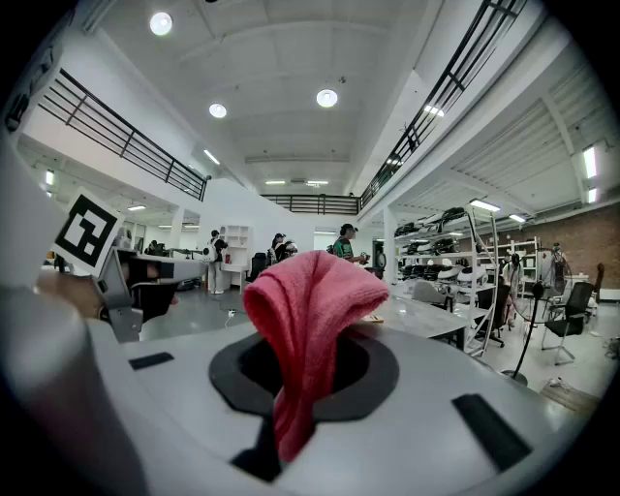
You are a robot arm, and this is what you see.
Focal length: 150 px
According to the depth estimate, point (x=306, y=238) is 14.1 ft from the camera.
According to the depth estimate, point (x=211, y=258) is 10.9 ft from the camera.
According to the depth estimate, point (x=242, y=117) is 13.8 ft from the camera.
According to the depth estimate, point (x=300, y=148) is 19.6 ft from the camera.
